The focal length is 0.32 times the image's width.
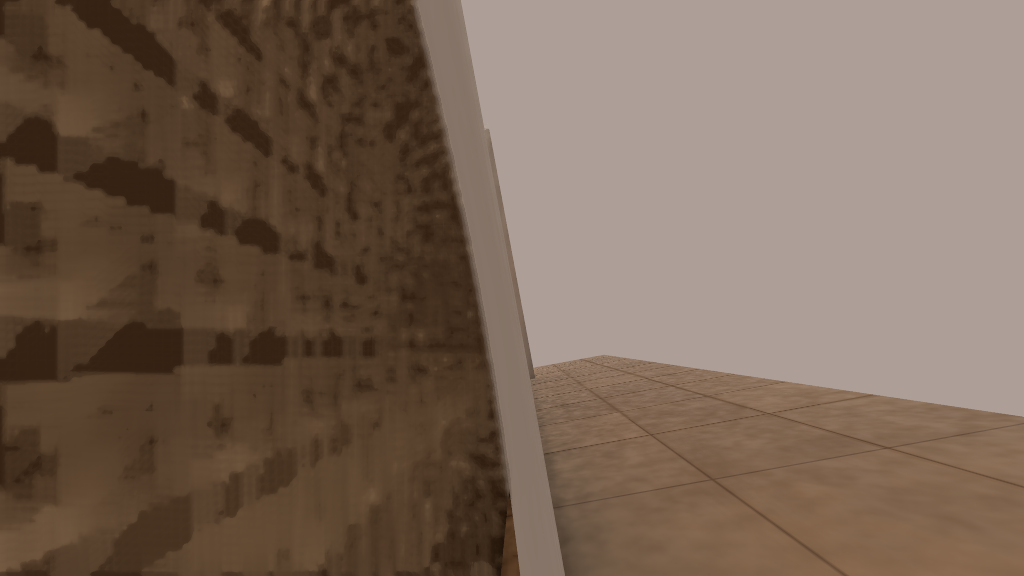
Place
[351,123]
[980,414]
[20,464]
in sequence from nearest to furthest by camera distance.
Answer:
[20,464], [351,123], [980,414]

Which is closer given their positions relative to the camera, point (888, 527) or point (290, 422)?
point (290, 422)

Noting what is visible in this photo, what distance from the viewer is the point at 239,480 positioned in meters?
0.14

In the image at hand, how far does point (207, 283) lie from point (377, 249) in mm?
203

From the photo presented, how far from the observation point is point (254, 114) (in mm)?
197

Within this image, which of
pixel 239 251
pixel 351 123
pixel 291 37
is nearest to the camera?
pixel 239 251

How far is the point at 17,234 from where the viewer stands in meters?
0.09

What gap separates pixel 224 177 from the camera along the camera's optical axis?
0.545 feet

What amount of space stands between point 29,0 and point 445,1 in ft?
0.49

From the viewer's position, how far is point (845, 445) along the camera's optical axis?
97.0 centimetres

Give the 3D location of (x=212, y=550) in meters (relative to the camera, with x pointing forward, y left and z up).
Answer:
(0.128, 0.106, -0.093)

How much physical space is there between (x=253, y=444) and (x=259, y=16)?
0.24 meters

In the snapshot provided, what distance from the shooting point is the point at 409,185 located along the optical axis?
1.717 feet

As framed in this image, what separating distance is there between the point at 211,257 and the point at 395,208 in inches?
11.53

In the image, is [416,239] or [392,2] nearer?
[416,239]

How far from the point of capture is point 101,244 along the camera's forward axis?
0.11 m

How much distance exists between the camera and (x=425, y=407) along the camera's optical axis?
40.7 cm

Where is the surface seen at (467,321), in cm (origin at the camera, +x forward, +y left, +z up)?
(85.5, 10.5, -7.9)

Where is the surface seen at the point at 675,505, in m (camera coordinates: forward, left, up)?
(0.821, -0.372, -0.495)

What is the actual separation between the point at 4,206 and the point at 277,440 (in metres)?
0.12

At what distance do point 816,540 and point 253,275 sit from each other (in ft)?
2.97

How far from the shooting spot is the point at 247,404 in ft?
0.51

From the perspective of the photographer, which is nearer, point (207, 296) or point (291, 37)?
point (207, 296)
